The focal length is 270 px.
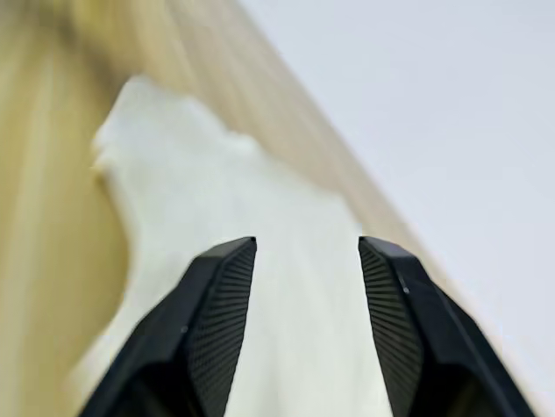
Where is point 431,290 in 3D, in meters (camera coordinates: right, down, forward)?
(0.036, 0.019, 0.062)

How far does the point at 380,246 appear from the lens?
80mm

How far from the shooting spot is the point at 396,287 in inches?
2.47

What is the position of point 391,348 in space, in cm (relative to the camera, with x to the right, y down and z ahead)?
(2.9, 3.6, 6.5)

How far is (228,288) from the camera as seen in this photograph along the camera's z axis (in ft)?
0.233

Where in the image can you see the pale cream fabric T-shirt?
[209,191]

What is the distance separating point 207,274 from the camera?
0.067 m

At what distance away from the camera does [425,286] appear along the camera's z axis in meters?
0.062

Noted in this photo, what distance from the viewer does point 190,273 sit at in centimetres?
6.8

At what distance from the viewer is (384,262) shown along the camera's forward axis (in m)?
0.070

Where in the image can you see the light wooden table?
(40,226)

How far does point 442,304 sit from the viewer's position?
0.193 ft
